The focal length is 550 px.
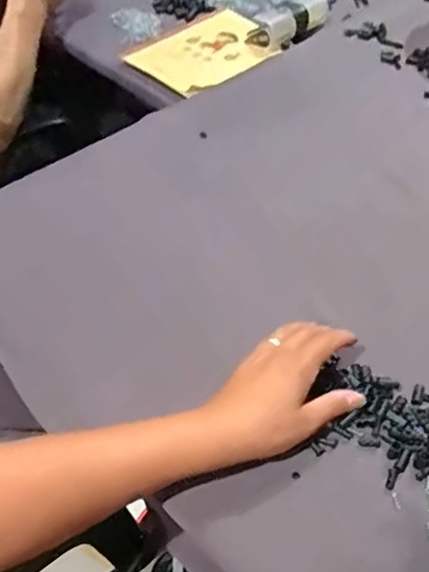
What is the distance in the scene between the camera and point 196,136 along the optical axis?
2.387 ft

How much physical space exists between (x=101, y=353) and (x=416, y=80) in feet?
1.98

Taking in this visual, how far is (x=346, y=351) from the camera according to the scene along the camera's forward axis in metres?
0.49

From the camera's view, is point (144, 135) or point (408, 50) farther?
point (408, 50)

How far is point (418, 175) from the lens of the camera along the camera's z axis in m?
0.66

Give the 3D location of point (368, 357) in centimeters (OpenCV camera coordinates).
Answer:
(16.5, 7.9, 56.7)

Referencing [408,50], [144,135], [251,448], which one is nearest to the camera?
[251,448]

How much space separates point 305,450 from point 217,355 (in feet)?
0.54

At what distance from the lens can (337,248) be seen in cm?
59.4

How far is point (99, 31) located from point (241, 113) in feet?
1.02

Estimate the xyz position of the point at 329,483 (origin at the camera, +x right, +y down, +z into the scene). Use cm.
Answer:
(9.1, 15.7, 40.8)

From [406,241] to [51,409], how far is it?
407mm

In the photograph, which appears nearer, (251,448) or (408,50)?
(251,448)

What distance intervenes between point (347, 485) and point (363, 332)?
21.0 centimetres

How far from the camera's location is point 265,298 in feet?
1.88

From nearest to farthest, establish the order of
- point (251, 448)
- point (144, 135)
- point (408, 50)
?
1. point (251, 448)
2. point (144, 135)
3. point (408, 50)

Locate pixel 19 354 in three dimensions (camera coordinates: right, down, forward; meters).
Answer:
(-0.168, 0.067, 0.514)

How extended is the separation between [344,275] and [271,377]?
215 mm

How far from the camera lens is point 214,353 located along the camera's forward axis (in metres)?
0.57

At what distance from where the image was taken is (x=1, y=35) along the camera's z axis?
2.684 ft

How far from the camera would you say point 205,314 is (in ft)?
1.84

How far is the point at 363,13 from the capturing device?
99.2 cm
